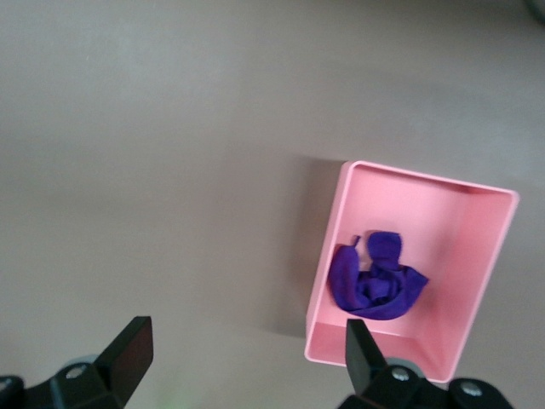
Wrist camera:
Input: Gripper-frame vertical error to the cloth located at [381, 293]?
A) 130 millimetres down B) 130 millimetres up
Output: A) 130 millimetres down
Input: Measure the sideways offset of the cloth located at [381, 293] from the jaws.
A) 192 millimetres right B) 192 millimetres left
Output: A) 192 millimetres right
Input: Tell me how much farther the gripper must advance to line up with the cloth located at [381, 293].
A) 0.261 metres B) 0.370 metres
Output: B) 0.370 metres
